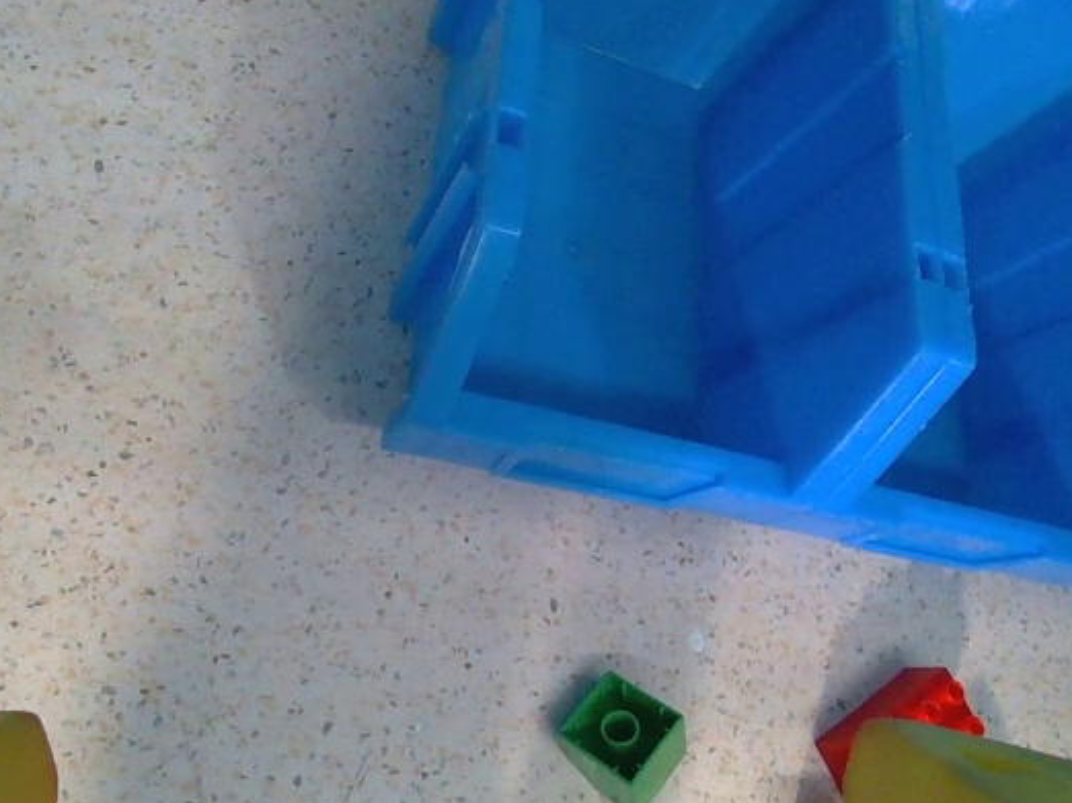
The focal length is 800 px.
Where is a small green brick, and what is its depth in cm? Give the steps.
Pixel: (625, 736)
Edge pixels: (578, 708), (671, 775)
Span in pixels = sqrt((671 - 578)^2 + (775 - 708)^2) = 115 px
Physical span ≈ 3.9 cm
Distance = focal length * physical span / span in pixels = 800 * 3.9 / 115 = 27.1 cm
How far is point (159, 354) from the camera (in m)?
0.28
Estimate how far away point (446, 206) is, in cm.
23.0
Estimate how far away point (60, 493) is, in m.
0.26
